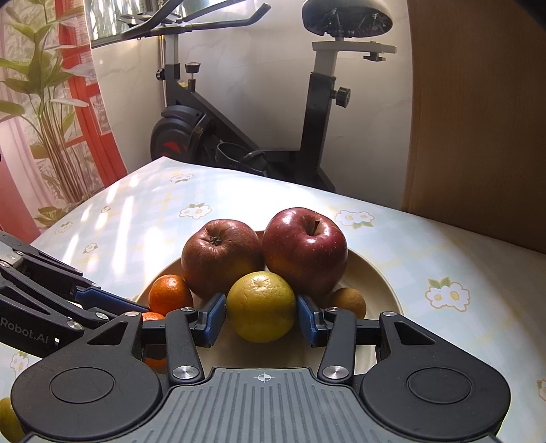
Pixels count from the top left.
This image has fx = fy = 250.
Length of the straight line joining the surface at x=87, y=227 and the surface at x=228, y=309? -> Looks like 0.35 m.
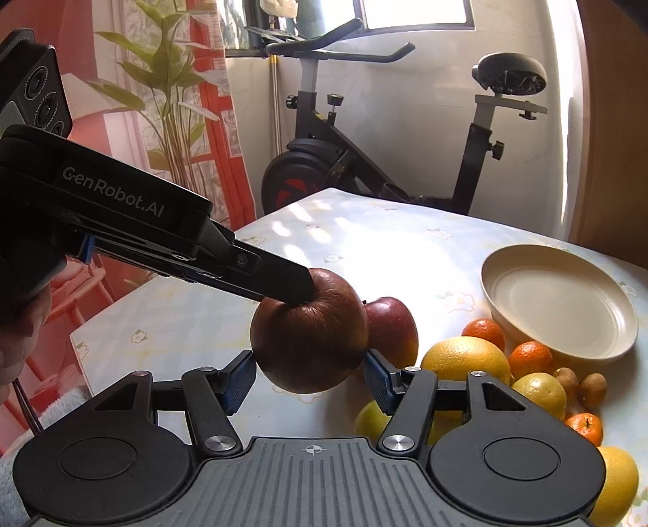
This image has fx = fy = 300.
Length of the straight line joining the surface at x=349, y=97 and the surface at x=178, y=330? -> Looks like 1.17 m.
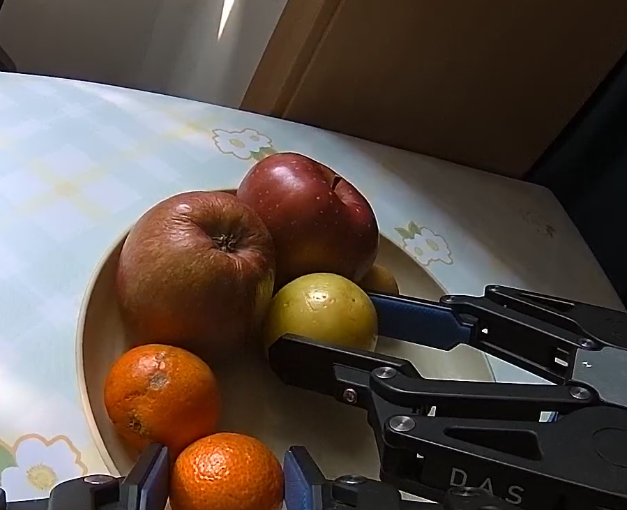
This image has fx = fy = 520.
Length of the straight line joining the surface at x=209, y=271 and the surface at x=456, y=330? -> Looks like 0.10 m.
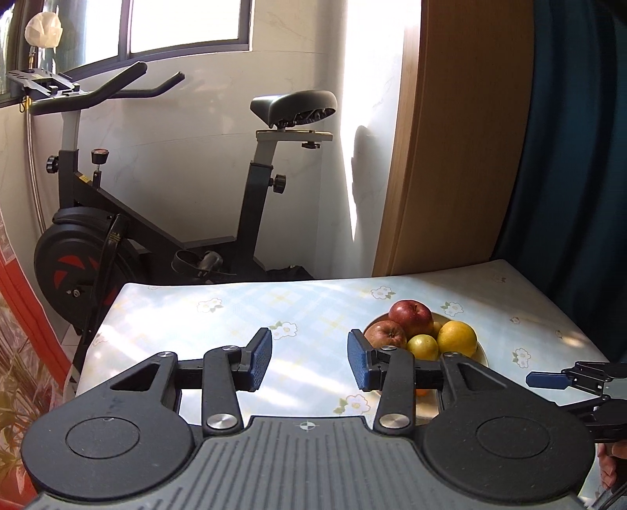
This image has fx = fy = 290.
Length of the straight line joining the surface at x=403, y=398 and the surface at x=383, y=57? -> Looks like 0.65 m.
